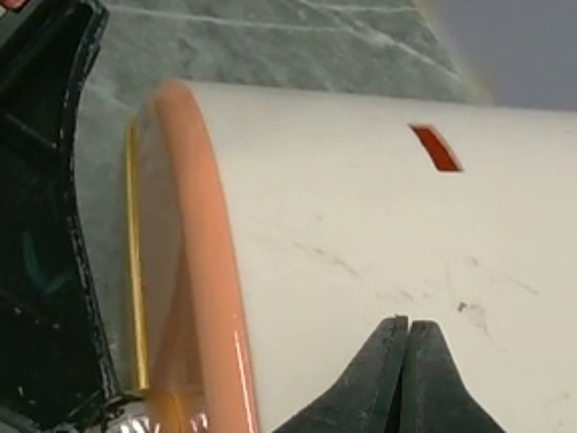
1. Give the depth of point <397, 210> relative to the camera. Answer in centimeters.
17.5 cm
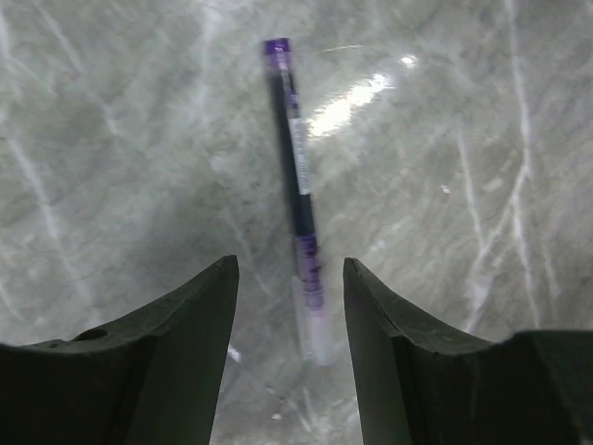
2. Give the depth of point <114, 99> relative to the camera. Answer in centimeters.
14.3 cm
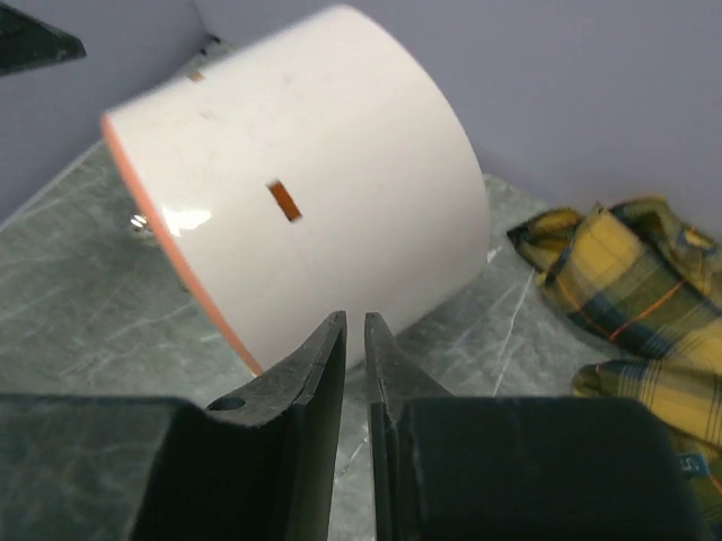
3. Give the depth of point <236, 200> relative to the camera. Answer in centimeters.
21.9 cm
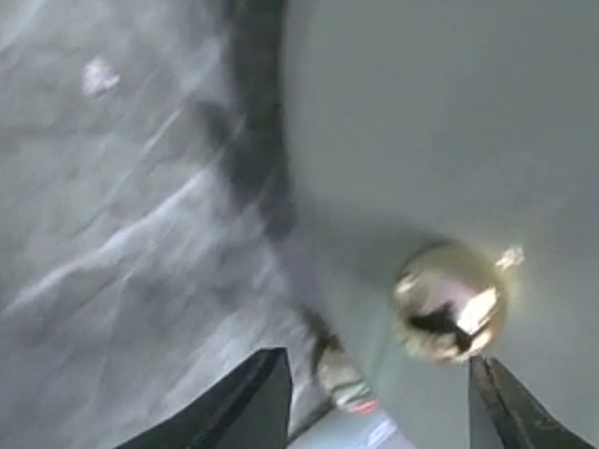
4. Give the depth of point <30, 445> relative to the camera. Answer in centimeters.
15.8 cm
